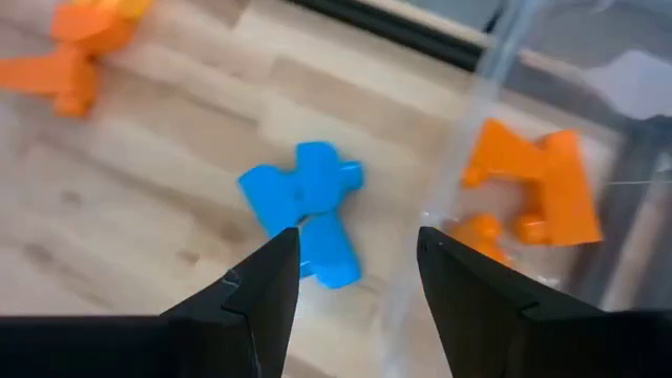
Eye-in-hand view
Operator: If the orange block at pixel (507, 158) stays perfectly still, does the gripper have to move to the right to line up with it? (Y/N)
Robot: Y
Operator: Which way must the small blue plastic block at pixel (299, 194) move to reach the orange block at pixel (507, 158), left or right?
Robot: Right
